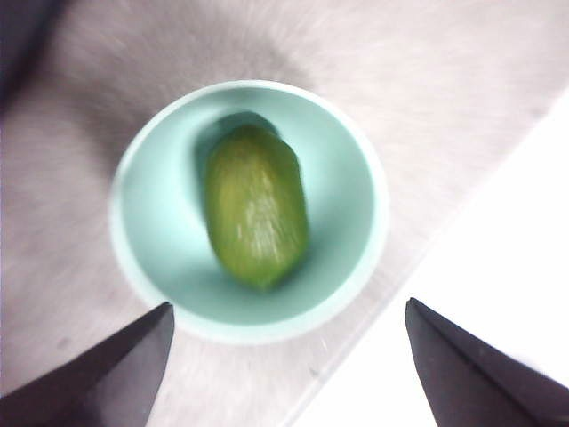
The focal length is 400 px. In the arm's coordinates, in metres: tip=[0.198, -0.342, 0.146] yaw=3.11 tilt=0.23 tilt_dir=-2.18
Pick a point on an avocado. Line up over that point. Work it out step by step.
Avocado: pixel (256, 207)
Where the gripper would land: (274, 251)
Gap right in the image ≈ -0.009 m
Gap up in the image ≈ 0.022 m
Image right, in the arm's axes = (cos(yaw), sin(yaw)) = (cos(3.11), sin(3.11)) = (-1.000, 0.032)
Image up, in the arm's axes = (-sin(yaw), cos(yaw)) = (-0.032, -1.000)
Move = gap right × image right + gap up × image up = -0.009 × (-1.000, 0.032) + 0.022 × (-0.032, -1.000) = (0.008, -0.022) m
Goal = tip + move = (0.198, -0.342) + (0.008, -0.022) = (0.206, -0.364) m
Length of the move = √(0.008² + (-0.022)²) = 0.023 m
Lined up before moving (within 0.02 m)? 0.023 ≥ 0.02, so no
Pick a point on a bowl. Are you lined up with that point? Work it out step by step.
Bowl: pixel (147, 223)
Where the gripper would land: (274, 251)
Gap right in the image ≈ -0.060 m
Gap up in the image ≈ 0.013 m
Image right, in the arm's axes = (cos(yaw), sin(yaw)) = (cos(3.11), sin(3.11)) = (-1.000, 0.032)
Image up, in the arm's axes = (-sin(yaw), cos(yaw)) = (-0.032, -1.000)
Move = gap right × image right + gap up × image up = -0.060 × (-1.000, 0.032) + 0.013 × (-0.032, -1.000) = (0.060, -0.015) m
Goal = tip + move = (0.198, -0.342) + (0.060, -0.015) = (0.258, -0.357) m
Length of the move = √(0.060² + (-0.015)²) = 0.062 m
Lined up (within 0.02 m)? 0.062 ≥ 0.02, so no
